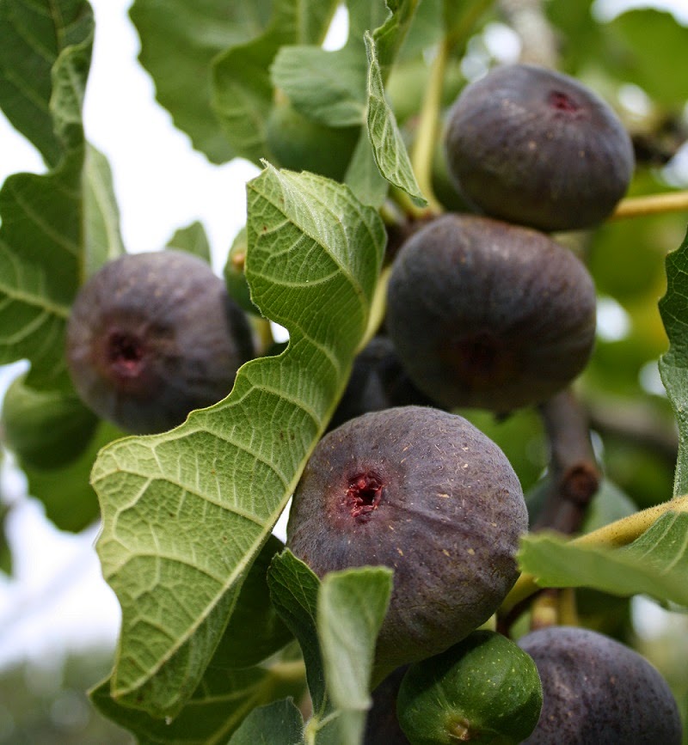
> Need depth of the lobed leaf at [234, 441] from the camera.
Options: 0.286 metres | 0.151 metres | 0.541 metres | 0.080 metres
0.286 metres
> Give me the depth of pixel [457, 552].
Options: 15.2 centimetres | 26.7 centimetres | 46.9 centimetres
26.7 centimetres
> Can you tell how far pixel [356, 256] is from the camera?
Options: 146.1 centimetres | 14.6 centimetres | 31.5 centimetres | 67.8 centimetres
31.5 centimetres
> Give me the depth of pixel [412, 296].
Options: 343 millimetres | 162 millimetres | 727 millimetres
343 millimetres
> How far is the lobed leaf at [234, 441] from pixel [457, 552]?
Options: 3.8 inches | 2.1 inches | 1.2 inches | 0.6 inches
2.1 inches
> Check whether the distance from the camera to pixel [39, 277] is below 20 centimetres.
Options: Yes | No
No
